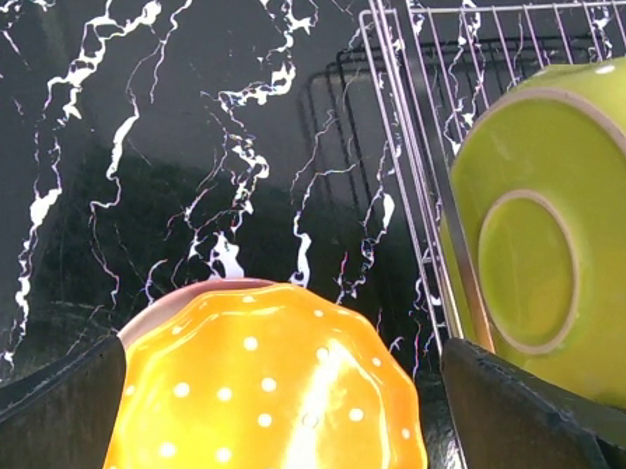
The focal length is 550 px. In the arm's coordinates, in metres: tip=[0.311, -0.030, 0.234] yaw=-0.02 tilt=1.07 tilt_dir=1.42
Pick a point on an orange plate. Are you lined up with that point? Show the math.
Orange plate: pixel (266, 465)
Going straight down, the gripper lands at: (218, 370)
Gap right in the picture ≈ 0.031 m
Gap up in the picture ≈ -0.056 m
Picture right, in the arm's axes = (cos(yaw), sin(yaw)) = (cos(-0.02), sin(-0.02)) = (1.000, -0.020)
Picture up, in the arm's axes = (-sin(yaw), cos(yaw)) = (0.020, 1.000)
Move = gap right · picture right + gap up · picture up = 0.031 · (1.000, -0.020) + (-0.056) · (0.020, 1.000) = (0.030, -0.057) m
Goal = tip + move = (0.311, -0.030) + (0.030, -0.057) = (0.341, -0.087) m
Distance to move = √(0.030² + (-0.057)²) = 0.064 m
Lined up (within 0.02 m)? 0.064 ≥ 0.02, so no
